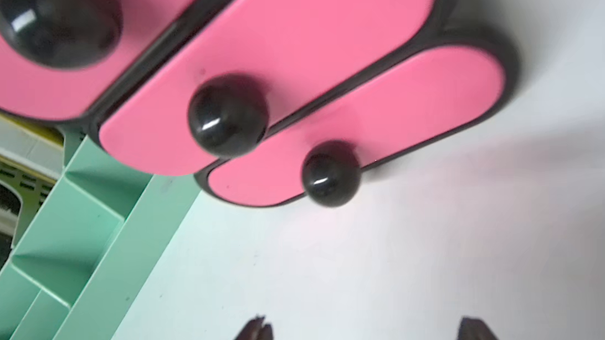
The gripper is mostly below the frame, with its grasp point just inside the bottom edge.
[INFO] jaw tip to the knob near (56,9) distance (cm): 11
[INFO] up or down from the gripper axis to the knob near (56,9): up
